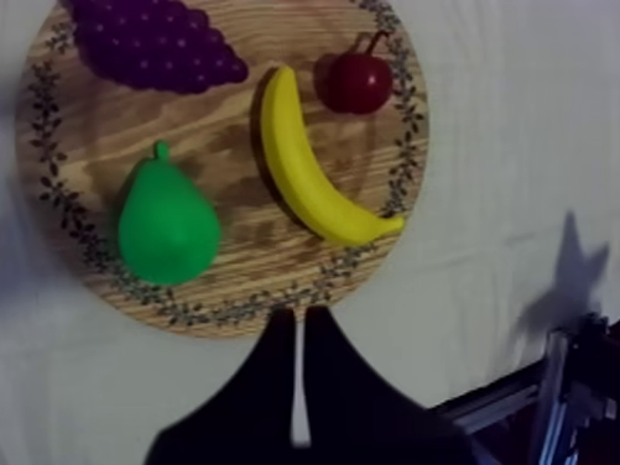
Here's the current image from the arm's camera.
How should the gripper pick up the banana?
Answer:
Gently, across its middle
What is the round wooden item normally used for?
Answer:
Serving or holding food
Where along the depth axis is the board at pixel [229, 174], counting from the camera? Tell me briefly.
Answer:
Somewhere near 14.7 in.
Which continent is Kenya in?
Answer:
Africa
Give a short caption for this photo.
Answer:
A robot gripper hovers near toy fruit on a round wooden board.
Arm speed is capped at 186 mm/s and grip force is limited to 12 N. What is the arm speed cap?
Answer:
The arm speed is capped at 186 mm/s.
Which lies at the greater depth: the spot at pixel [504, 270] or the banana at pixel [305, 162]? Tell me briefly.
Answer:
The spot at pixel [504, 270] is further away.
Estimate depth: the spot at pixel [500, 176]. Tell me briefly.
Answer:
The camera is 19.0 in from the spot at pixel [500, 176].
